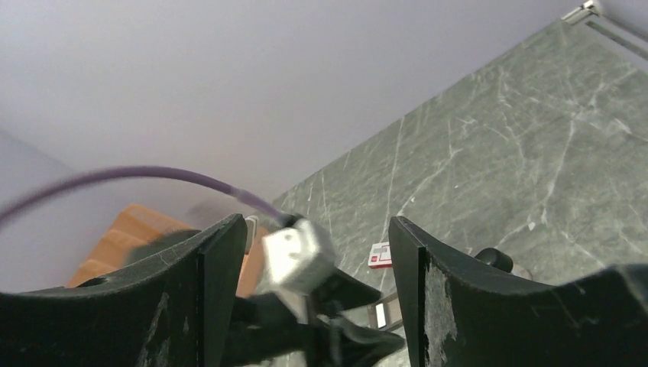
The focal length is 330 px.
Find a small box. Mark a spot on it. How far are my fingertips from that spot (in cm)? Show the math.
Where the fingertips would meet: at (317, 223), depth ≈ 14.9 cm
Small box: at (379, 254), depth ≈ 51.7 cm
Ahead = object depth - fingertip depth = 51.7 - 14.9 = 36.8 cm
Right of the fingertips ≈ 8.3 cm
Down from the fingertips ≈ 9.4 cm
Total distance = √(ahead² + right² + down²) = √(36.8² + 8.3² + 9.4²) = 38.9 cm
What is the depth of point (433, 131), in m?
0.631
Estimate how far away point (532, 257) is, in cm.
37.0
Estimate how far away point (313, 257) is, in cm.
23.1
